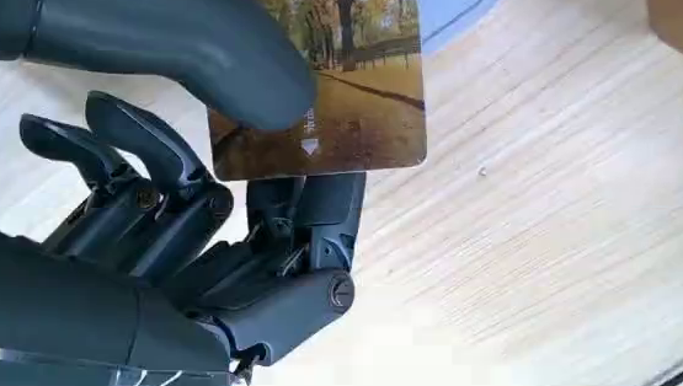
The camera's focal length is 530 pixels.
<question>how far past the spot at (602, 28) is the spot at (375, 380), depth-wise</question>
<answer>116 mm.</answer>
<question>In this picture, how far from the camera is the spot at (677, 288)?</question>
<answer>323 mm.</answer>
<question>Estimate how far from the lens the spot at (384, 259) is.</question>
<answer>249 mm.</answer>
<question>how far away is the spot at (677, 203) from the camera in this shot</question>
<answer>272 mm.</answer>
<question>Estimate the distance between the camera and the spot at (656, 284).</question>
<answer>315 mm.</answer>
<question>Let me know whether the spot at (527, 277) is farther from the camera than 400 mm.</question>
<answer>No.</answer>
